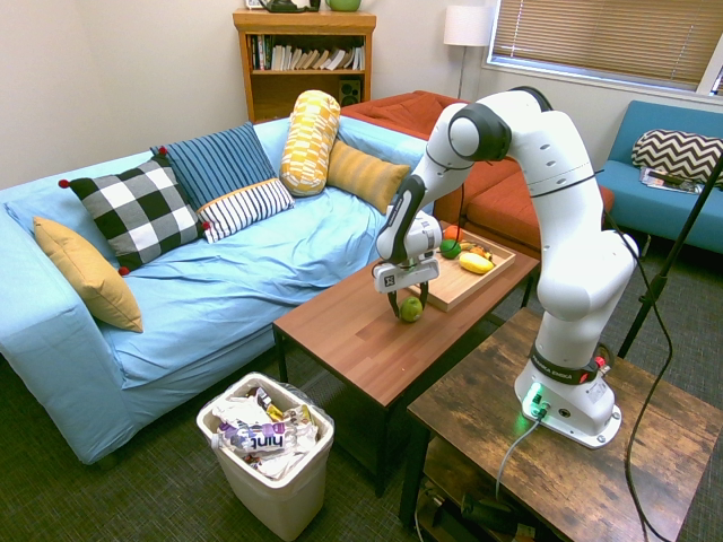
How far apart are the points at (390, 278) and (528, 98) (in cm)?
60.8
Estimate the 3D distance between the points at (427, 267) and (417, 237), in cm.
21.1
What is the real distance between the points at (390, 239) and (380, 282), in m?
0.201
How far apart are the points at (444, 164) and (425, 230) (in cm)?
21.7
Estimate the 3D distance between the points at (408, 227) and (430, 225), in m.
0.112
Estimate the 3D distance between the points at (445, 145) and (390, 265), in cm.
43.2
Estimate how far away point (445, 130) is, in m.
0.927
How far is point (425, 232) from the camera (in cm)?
113.6
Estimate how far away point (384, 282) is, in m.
1.277
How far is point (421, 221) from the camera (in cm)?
115.0
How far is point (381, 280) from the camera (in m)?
1.270
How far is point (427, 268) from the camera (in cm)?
131.4
